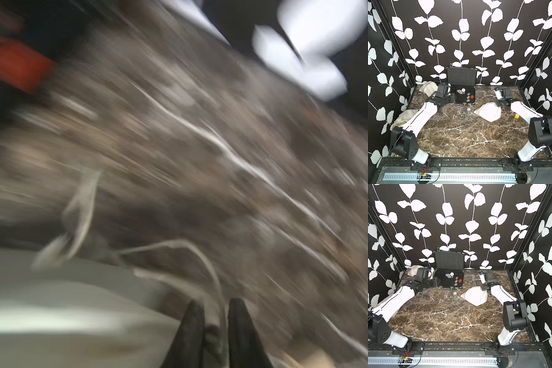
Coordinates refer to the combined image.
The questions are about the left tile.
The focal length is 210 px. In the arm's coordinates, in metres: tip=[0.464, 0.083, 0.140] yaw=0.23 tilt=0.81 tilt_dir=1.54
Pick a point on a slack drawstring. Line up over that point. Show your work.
Slack drawstring: at (209, 268)
Going straight down, the gripper lands at: (182, 281)
Offset right in the picture ≈ 0.027 m
Offset up in the picture ≈ 0.012 m
Picture right, in the arm's axes = (cos(yaw), sin(yaw)) = (cos(0.23), sin(0.23)) = (0.974, 0.228)
Picture up, in the arm's axes = (-sin(yaw), cos(yaw)) = (-0.228, 0.974)
Move = offset right · picture right + offset up · picture up = 0.027 · (0.974, 0.228) + 0.012 · (-0.228, 0.974) = (0.024, 0.018) m
Goal = tip + move = (0.464, 0.083) + (0.024, 0.018) = (0.488, 0.101) m
Distance to move = √(0.024² + 0.018²) = 0.030 m
Lined up to begin with (within 0.02 m)? 0.030 ≥ 0.02, so no
